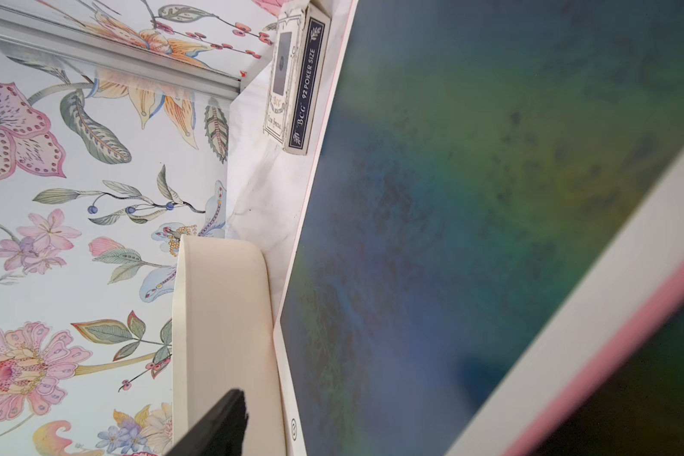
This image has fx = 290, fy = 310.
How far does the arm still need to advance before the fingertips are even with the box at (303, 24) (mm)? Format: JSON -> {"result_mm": 172}
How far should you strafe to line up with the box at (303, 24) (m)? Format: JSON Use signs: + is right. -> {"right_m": -0.039}
